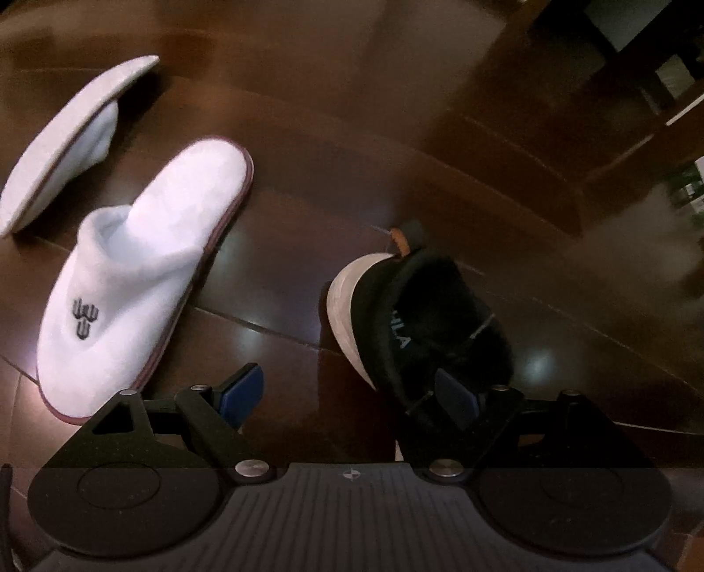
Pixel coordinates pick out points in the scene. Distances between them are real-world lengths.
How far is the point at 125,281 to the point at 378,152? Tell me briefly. Estimated: 266mm.
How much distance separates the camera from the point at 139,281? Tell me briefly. That's 186mm.
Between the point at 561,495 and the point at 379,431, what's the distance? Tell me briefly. 210mm
